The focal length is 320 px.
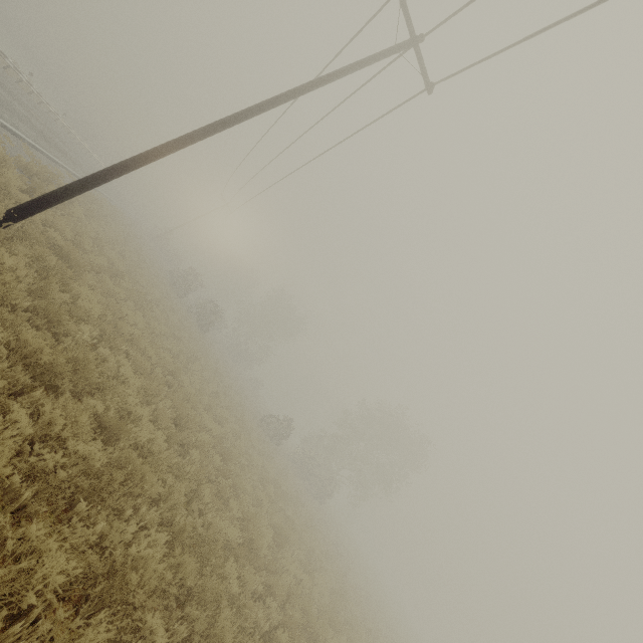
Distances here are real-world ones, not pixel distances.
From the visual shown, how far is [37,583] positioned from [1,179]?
926cm

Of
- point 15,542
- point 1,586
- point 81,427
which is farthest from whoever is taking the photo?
point 81,427

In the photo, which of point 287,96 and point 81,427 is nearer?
point 81,427

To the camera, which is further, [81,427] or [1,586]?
[81,427]

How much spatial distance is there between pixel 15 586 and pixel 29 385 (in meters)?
2.91

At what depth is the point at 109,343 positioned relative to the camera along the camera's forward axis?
841 cm

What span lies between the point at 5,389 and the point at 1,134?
13.5 metres

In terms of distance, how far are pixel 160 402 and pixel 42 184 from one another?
31.3ft

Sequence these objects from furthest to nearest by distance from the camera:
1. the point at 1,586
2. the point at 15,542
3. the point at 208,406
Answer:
1. the point at 208,406
2. the point at 15,542
3. the point at 1,586

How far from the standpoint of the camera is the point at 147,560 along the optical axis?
4219 millimetres

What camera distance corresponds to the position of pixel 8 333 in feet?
16.7

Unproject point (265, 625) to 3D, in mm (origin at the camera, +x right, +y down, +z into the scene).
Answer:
(-1120, 6104, 6457)

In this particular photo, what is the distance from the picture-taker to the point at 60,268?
8242 millimetres

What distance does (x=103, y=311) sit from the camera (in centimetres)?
930

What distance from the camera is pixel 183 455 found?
8.77m

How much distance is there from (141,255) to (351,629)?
24870 millimetres

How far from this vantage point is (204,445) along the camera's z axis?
916cm

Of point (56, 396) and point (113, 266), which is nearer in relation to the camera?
point (56, 396)

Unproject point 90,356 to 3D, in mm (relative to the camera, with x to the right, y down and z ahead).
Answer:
(-4438, 667, 6188)

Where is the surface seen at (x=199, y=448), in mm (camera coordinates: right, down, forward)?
(-3465, 3607, 9125)
